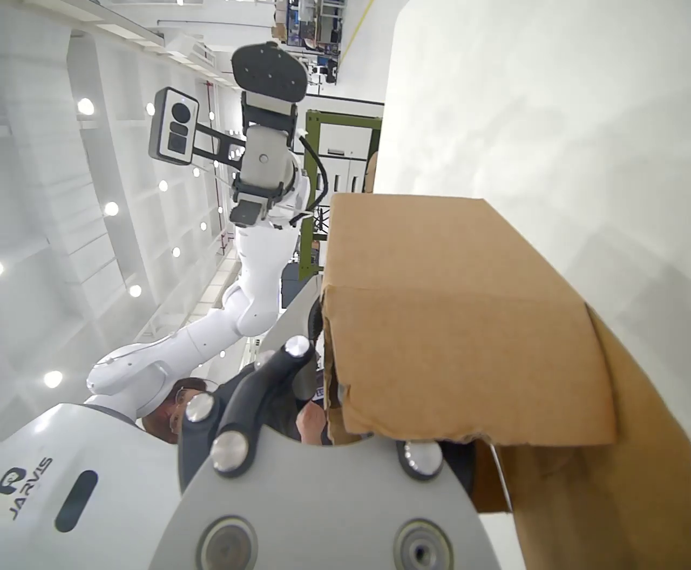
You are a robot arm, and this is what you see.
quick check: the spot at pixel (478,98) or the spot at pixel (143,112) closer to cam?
the spot at pixel (478,98)

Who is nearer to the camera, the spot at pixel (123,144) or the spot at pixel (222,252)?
the spot at pixel (123,144)

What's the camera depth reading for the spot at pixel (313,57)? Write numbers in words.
four hundred fifty-four centimetres

